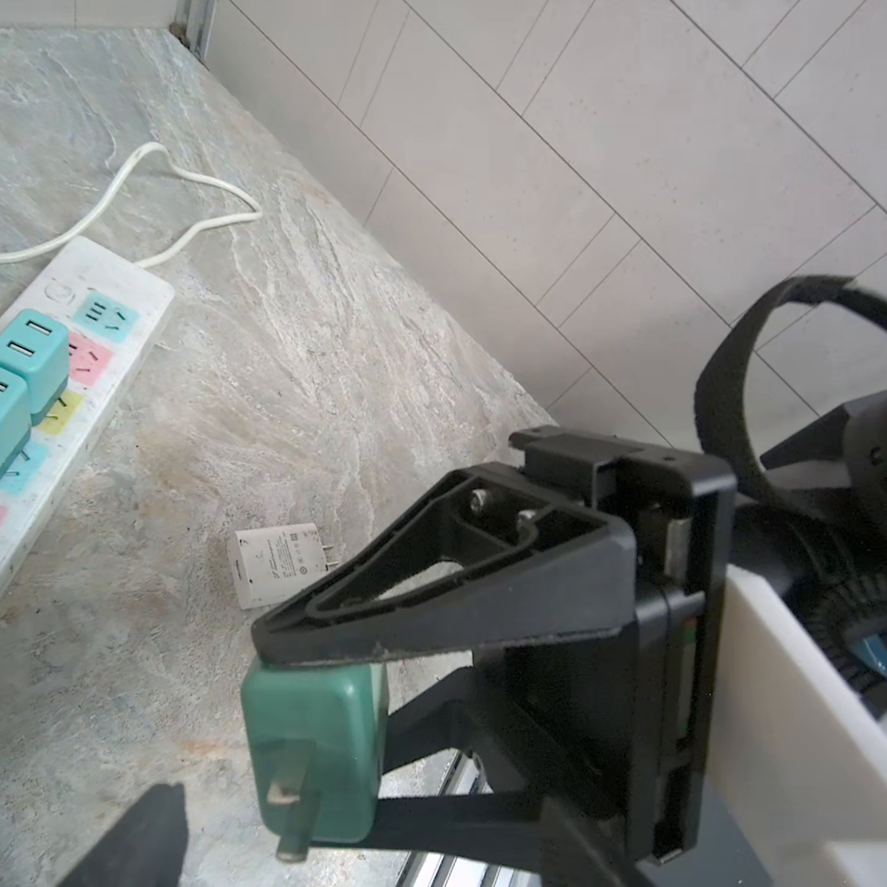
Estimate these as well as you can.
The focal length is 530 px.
width of the green plug in scene (m) = 0.03
the tabletop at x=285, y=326 observed depth (m) = 0.49
